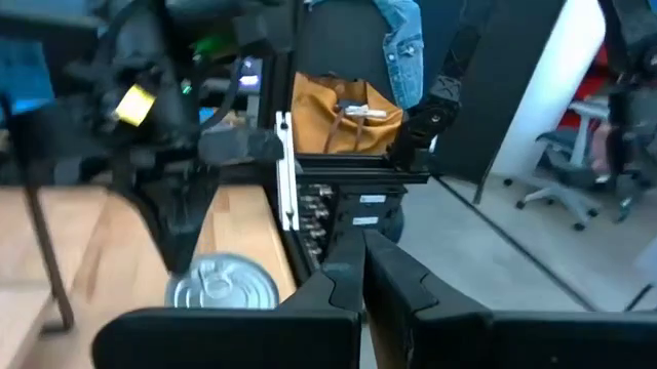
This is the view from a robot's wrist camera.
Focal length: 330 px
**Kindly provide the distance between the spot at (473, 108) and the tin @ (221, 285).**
229.9 centimetres.

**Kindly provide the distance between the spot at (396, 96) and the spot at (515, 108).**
142.7 centimetres.

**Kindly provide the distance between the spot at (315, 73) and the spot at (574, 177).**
210.9 centimetres.

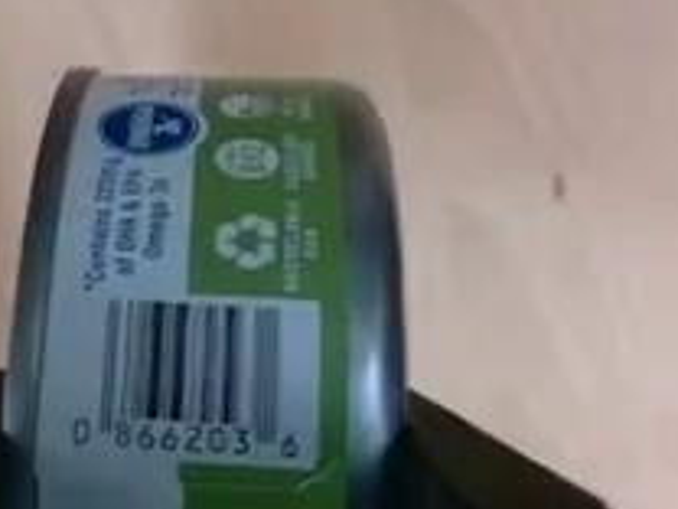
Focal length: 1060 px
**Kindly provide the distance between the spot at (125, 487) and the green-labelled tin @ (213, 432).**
0.8 centimetres.

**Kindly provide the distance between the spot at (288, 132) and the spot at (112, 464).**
3.5 centimetres.

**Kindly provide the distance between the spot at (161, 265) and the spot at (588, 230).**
10.8 centimetres.

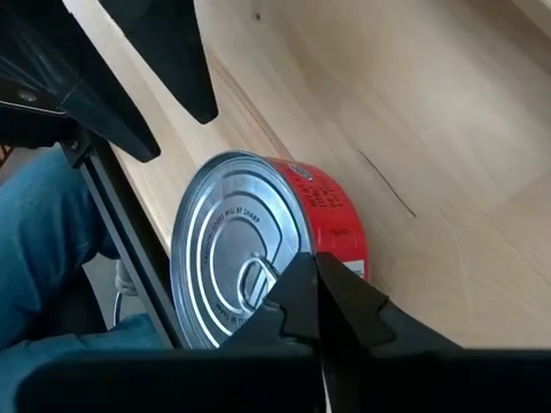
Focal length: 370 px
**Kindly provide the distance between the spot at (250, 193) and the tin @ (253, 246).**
1.9 centimetres.

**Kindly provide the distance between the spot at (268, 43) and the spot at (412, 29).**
7.2 centimetres.

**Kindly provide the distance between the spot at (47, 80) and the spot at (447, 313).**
17.1 centimetres.

